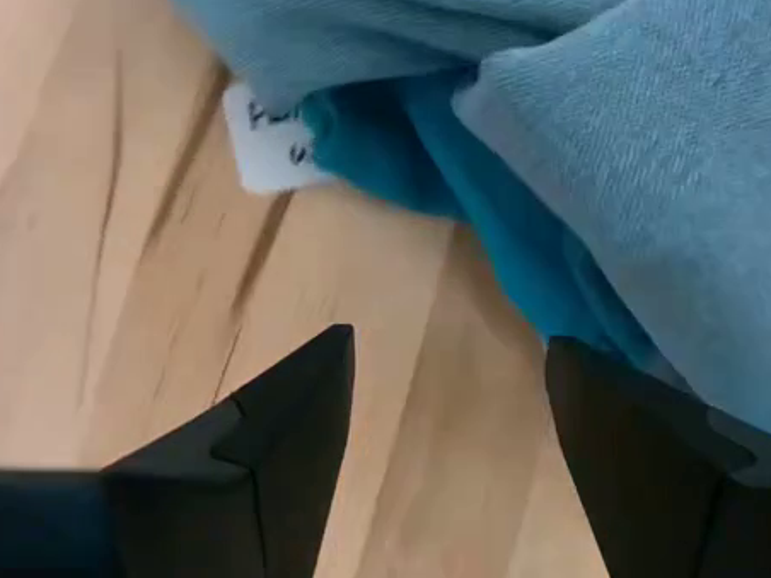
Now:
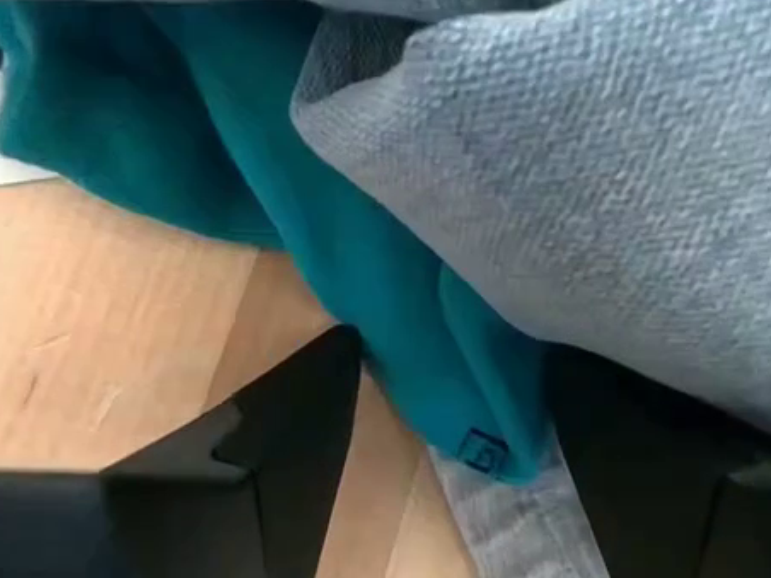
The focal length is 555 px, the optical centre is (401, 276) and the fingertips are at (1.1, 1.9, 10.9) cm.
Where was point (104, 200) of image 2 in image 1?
[364, 191]
